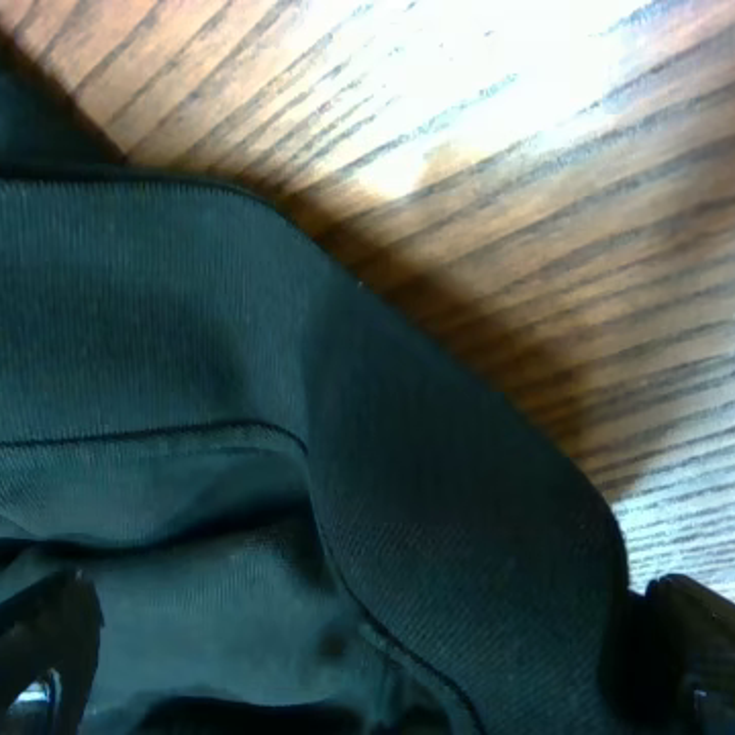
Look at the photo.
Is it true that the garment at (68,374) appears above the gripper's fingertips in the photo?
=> Yes.
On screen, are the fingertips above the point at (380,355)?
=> No.
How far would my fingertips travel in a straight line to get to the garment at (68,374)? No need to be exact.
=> 9cm.
